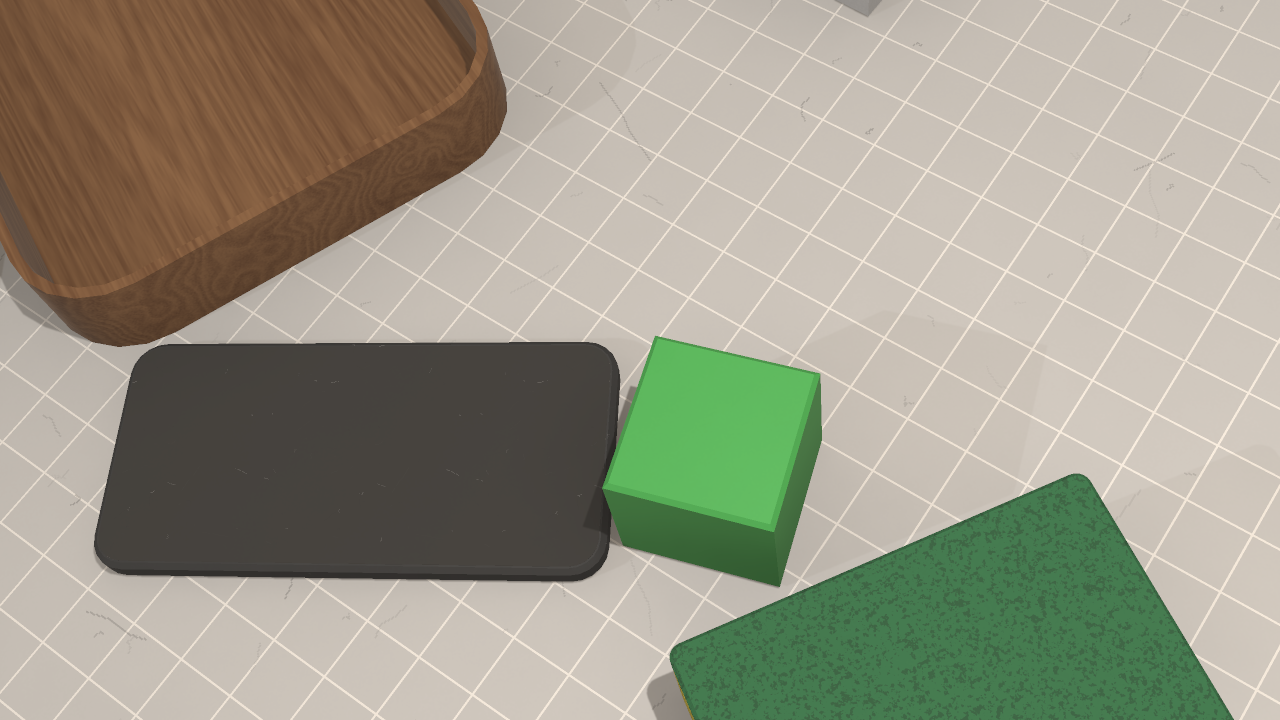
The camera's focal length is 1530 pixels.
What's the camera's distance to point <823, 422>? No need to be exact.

43 centimeters.

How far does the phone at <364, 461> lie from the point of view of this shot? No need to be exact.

43 centimeters.

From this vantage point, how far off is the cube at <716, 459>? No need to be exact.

38 centimeters.

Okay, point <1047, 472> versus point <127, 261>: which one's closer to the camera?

Point <1047, 472>.

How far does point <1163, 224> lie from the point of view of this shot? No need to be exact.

45 centimeters.

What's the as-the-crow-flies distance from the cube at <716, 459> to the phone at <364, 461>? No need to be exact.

11 centimeters.

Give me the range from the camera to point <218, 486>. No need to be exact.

43 centimeters.

